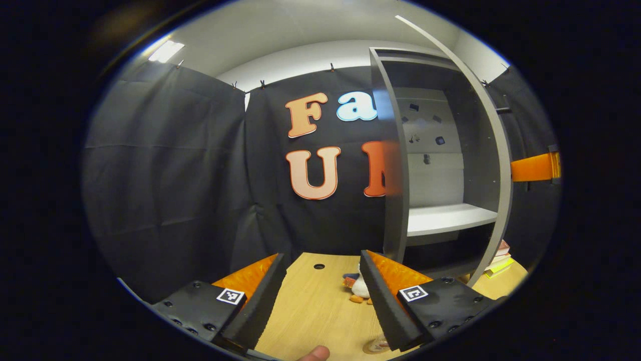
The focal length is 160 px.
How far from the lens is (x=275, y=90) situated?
1024mm

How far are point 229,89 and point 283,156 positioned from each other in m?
0.807

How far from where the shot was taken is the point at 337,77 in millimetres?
917

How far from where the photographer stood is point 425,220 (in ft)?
1.295

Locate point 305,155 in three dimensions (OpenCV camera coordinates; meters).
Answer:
(-0.082, -0.183, 0.962)

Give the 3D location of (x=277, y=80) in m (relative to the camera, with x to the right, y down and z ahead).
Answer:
(-0.344, -0.942, 1.030)

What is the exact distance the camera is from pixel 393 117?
35.6 centimetres

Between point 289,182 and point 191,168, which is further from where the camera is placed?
point 289,182

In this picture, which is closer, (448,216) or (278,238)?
(448,216)

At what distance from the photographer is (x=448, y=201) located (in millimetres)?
556

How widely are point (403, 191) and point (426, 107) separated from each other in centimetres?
58.9

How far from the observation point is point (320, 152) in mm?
934

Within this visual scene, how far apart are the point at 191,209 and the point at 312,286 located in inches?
28.10

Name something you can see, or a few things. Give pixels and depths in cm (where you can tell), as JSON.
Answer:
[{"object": "ceiling light", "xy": [166, 51]}, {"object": "grey cabinet", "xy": [440, 165], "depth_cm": 56.3}, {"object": "white wall", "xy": [300, 57]}, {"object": "pale wooden worktop", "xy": [310, 306]}, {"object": "stuffed toy", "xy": [356, 288], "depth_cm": 45.9}]

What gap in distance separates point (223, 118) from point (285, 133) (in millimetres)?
470

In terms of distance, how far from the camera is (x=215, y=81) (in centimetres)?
78.0

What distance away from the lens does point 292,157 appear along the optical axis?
0.987 metres

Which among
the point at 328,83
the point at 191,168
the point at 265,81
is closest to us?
the point at 191,168
